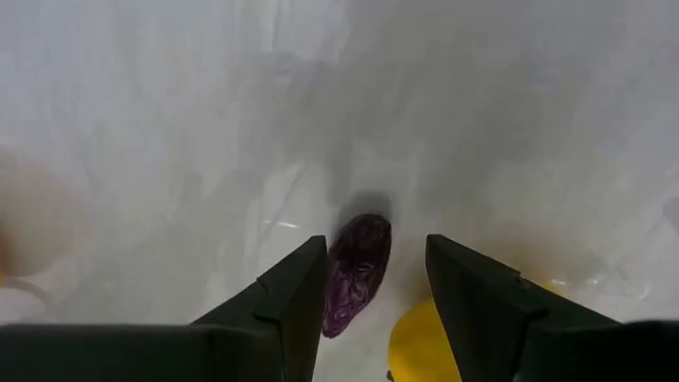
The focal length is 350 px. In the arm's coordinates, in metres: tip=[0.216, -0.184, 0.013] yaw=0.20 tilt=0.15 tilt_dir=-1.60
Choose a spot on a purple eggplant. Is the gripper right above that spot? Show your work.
Purple eggplant: at (362, 245)
Spot straight below the gripper: (373, 244)
Offset right in the image ≈ -0.004 m
Offset up in the image ≈ 0.000 m
Image right, in the arm's axes = (cos(yaw), sin(yaw)) = (cos(0.20), sin(0.20)) = (0.980, 0.199)
Image up, in the arm's axes = (-sin(yaw), cos(yaw)) = (-0.199, 0.980)
Move = offset right × image right + offset up × image up = -0.004 × (0.980, 0.199) + 0.000 × (-0.199, 0.980) = (-0.004, -0.001) m
Target = tip + move = (0.216, -0.184) + (-0.004, -0.001) = (0.212, -0.185) m
Distance to move = √((-0.004)² + (-0.001)²) = 0.004 m
Lined up (within 0.02 m)? 0.004 < 0.02, so yes
